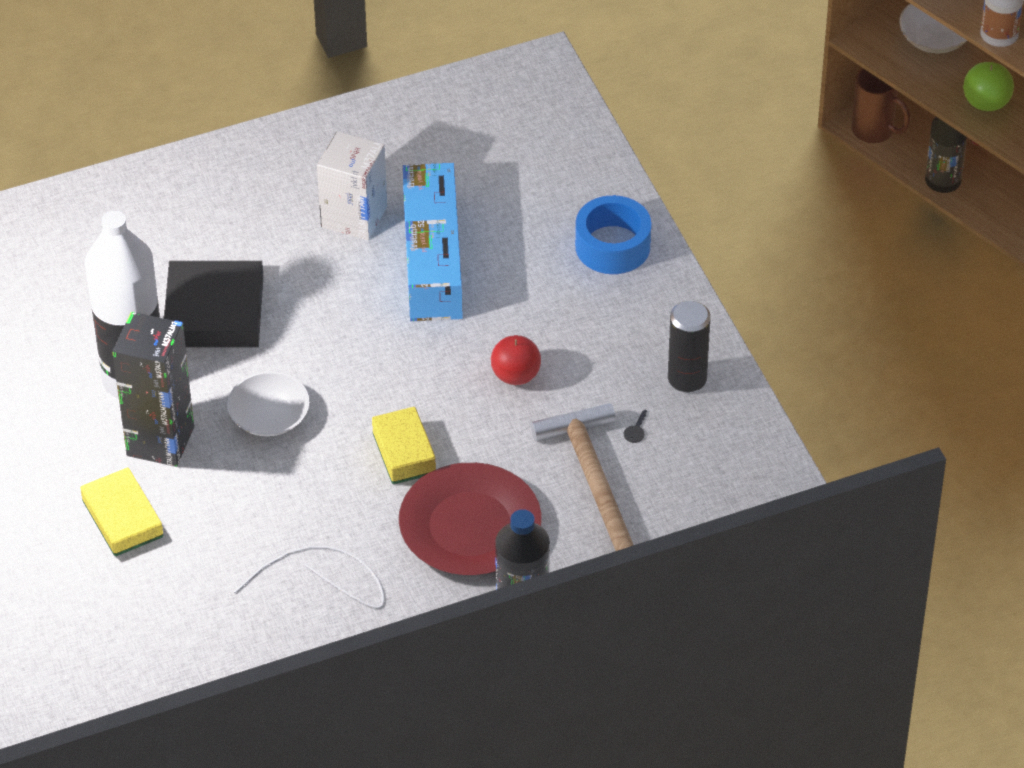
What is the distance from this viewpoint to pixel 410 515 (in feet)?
15.482

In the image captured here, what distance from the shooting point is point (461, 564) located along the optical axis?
4669 mm

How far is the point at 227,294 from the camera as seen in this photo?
494.0 cm

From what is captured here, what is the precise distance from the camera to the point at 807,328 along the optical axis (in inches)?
228.21

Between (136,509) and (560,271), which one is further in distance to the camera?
(560,271)

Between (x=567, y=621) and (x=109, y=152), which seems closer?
(x=567, y=621)

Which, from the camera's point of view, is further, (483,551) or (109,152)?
(109,152)

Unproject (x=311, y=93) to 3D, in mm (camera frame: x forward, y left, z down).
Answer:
(6141, 339, -491)

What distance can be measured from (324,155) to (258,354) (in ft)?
0.963

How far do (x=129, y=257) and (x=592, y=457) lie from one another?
657 millimetres

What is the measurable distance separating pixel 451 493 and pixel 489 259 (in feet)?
1.376

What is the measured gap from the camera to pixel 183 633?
4.615 metres

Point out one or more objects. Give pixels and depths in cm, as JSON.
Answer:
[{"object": "bowl", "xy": [268, 403], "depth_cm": 485.4}]

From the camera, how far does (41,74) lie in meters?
6.173

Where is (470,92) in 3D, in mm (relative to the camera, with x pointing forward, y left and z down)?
(5233, 60, -420)

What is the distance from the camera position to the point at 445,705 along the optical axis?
4.320 metres

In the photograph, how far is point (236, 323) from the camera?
4907 mm

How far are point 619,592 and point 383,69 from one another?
6.805ft
